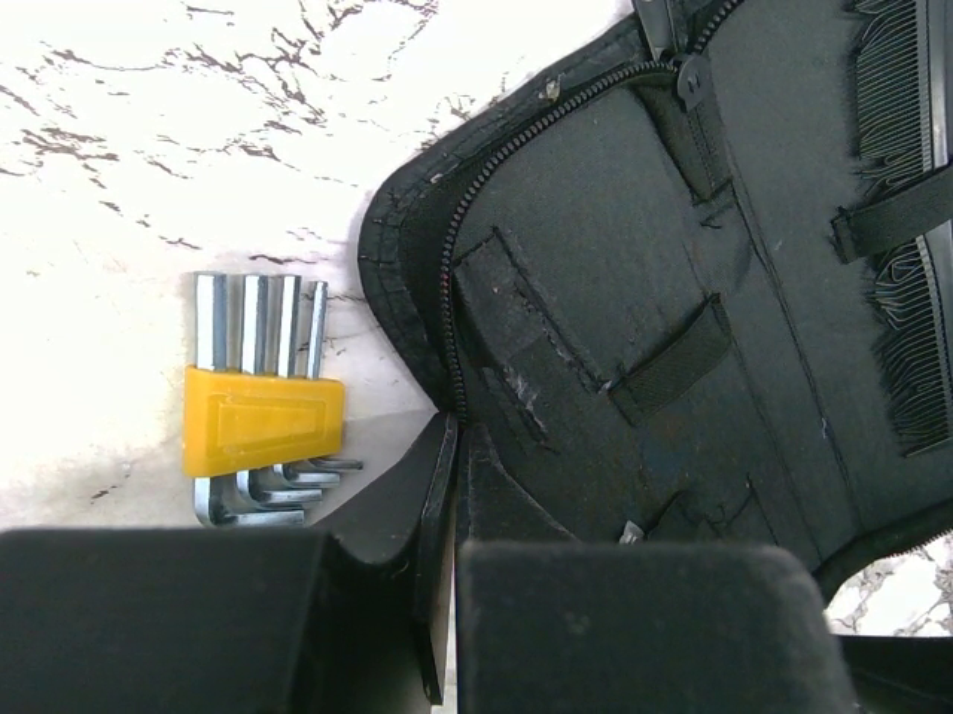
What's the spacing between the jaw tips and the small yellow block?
My estimate: 5.1 cm.
